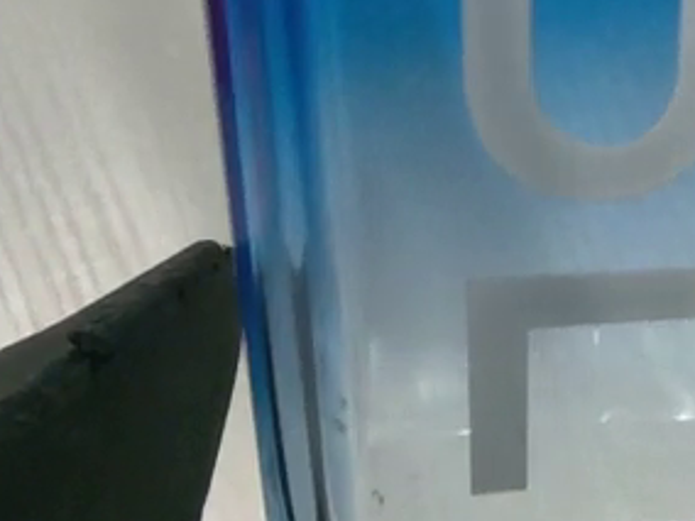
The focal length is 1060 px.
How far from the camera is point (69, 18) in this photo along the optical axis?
0.238 m

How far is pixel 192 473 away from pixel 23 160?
127 millimetres

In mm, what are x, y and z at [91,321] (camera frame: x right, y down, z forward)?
(-26, 6, 119)

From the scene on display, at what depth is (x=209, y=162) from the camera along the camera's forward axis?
243 mm

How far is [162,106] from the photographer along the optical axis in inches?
9.49

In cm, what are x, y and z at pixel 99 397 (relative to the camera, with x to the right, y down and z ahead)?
(-2.3, 1.3, 11.0)

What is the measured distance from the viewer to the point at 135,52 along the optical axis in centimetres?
23.9

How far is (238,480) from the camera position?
25.4 centimetres

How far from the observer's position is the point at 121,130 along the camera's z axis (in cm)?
24.2

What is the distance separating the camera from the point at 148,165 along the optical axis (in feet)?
0.798

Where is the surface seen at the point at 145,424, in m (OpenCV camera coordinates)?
(-0.021, 0.017, 0.122)

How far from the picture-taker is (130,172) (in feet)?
0.798

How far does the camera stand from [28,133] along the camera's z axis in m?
0.242
